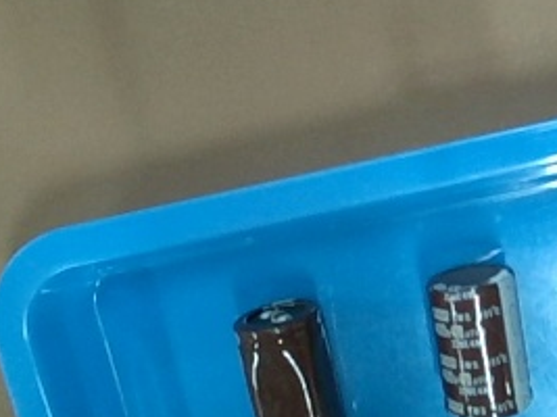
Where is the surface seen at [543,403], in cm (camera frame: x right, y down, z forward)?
(9.6, 7.1, 28.6)

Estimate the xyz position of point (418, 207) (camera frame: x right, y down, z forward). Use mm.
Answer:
(49, 0, 278)

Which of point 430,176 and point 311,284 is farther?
point 311,284

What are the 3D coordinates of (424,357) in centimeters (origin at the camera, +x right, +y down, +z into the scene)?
(5.3, 5.4, 29.1)

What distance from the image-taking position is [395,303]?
289 mm

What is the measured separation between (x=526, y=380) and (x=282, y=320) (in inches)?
3.32

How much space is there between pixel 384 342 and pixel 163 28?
0.137 metres

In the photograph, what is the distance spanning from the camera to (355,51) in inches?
10.81

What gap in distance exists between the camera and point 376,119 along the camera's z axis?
278 millimetres

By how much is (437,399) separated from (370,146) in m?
0.096

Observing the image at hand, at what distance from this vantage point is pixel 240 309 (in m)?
0.301

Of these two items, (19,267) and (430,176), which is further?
(19,267)

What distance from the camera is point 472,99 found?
27.0 cm

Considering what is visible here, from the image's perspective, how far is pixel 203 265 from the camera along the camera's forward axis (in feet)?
0.984

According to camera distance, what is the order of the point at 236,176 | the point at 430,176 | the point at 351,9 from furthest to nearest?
the point at 236,176 > the point at 351,9 > the point at 430,176

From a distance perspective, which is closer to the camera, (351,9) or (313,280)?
(351,9)

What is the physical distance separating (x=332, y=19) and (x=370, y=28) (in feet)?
0.043

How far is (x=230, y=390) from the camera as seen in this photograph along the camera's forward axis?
0.309 m

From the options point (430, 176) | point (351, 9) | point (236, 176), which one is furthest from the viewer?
point (236, 176)

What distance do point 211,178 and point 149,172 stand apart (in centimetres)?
2.3

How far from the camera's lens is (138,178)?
0.984 feet

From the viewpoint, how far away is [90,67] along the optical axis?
11.61 inches

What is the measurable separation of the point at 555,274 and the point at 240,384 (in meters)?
0.122
